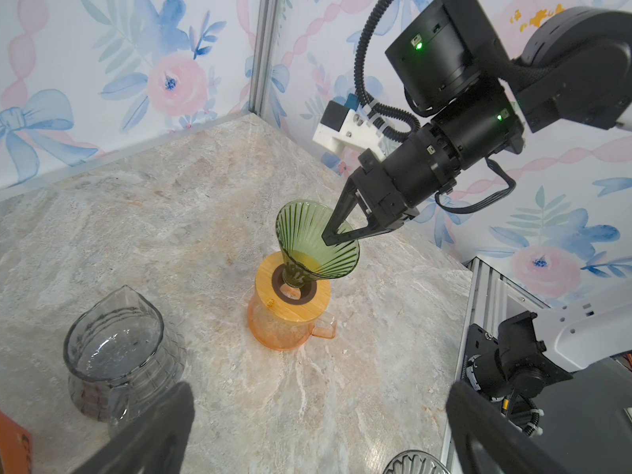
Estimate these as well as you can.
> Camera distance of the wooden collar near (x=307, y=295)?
34.6 centimeters.
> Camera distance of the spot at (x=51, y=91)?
41.6 centimeters.
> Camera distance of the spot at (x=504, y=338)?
39.8 centimeters.
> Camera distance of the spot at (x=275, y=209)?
55.7 centimeters.
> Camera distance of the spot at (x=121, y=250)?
40.7 centimeters.
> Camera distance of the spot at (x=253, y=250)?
48.1 centimeters.
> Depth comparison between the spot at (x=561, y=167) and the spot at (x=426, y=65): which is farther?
The spot at (x=561, y=167).
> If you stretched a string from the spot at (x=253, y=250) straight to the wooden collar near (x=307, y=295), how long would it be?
17.5 centimeters.
